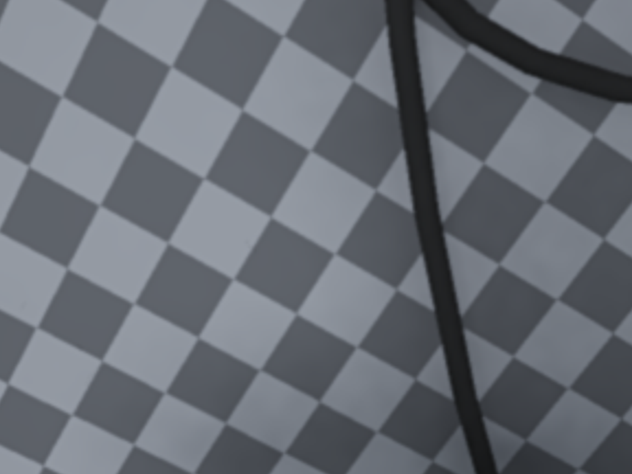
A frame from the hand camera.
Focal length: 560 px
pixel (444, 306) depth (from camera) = 6 inches
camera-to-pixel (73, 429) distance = 6 inches
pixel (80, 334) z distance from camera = 6 inches
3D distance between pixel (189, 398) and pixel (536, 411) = 4 inches
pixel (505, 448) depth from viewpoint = 6 inches
